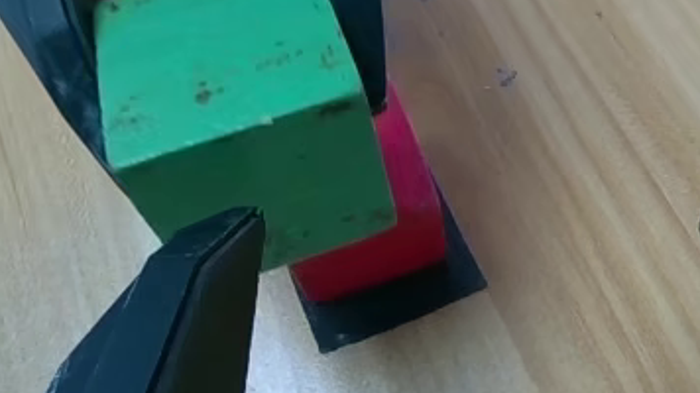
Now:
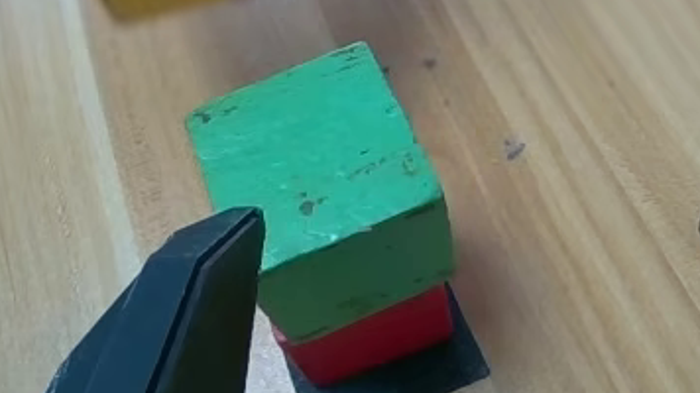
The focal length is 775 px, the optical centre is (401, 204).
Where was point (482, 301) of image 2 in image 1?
[478, 219]
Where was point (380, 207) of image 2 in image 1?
moved
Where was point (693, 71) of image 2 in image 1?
[677, 1]
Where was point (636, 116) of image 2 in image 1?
[623, 44]
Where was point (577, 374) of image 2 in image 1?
[568, 284]
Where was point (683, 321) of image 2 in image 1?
[668, 234]
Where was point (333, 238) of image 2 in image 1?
moved
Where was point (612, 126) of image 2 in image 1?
[600, 54]
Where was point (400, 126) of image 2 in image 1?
moved
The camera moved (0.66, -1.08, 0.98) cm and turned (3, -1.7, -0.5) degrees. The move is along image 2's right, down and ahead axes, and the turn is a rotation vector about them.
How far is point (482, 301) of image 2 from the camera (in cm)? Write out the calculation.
Same point in image 1: (478, 219)
Lens distortion: small
Corrected for the turn = (478, 219) rotated by (-3, 1.7, 0.5) degrees = (501, 261)
Disparity in y = 261 - 301 = -40 px
Pixels from centre = 261 - 204 = 57 px
Depth = (focal length * move down - pixels from centre * move ahead) / disparity = (775 * (-1.08) - 57 * 0.98) / (-40) = (-837 - 55.86) / (-40) = -892.86 / (-40) = 22.3 cm
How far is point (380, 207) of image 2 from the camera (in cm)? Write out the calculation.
Same point in image 1: it moved, so can't triangulate
Depth by eye ~ 14.8 cm
